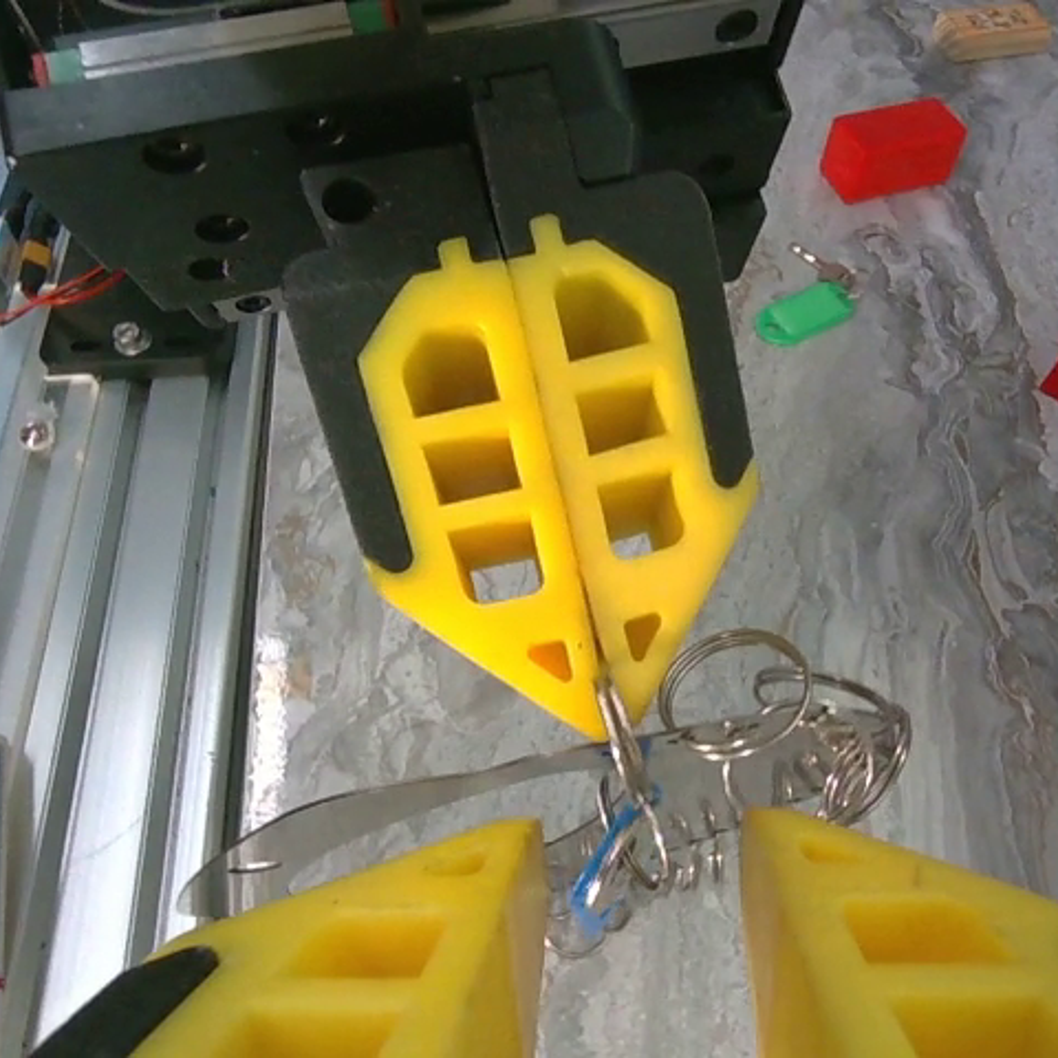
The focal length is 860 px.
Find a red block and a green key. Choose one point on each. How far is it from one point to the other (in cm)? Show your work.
Red block: at (889, 148), depth: about 40.1 cm
Green key: at (821, 307), depth: about 38.0 cm
Difference across the image: about 8.9 cm
Depth difference = 40.1 - 38.0 = 2.1 cm
Straight-line distance = sqrt(difference across the image^2 + depth difference^2) = sqrt(8.9^2 + 2.1^2) = 9.1 cm
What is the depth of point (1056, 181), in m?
0.443
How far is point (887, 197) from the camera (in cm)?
42.6
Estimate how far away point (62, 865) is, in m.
0.249
